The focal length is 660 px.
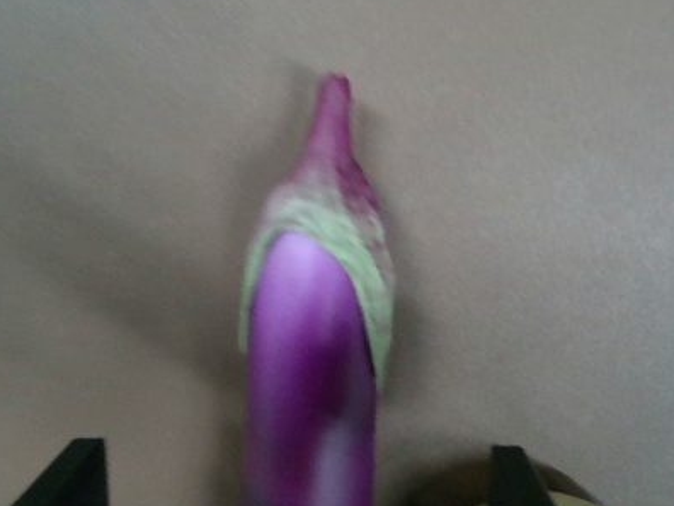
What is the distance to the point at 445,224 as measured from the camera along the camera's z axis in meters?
0.186

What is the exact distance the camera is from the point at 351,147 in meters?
0.172

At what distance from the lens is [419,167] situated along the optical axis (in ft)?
0.602

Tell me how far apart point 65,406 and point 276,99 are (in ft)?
0.365

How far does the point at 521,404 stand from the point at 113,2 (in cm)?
16.3

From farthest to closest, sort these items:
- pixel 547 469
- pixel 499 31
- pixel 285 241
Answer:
pixel 547 469 → pixel 499 31 → pixel 285 241

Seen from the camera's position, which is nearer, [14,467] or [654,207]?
[654,207]

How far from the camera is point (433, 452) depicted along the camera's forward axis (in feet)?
0.651

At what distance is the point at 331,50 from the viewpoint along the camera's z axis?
178mm

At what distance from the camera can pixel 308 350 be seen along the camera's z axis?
0.511 ft

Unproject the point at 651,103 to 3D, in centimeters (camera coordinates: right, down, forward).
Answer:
(8.6, -4.1, 17.9)

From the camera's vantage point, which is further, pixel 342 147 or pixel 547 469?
pixel 547 469

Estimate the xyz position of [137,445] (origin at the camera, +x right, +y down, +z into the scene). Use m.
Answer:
(-0.061, 0.058, 0.201)

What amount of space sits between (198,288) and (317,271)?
2.09 inches

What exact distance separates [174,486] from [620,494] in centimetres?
13.5

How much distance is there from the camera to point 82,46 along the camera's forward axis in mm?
180

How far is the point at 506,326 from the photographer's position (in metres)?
0.191

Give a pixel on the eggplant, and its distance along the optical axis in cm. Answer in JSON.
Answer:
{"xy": [302, 414], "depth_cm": 15.8}
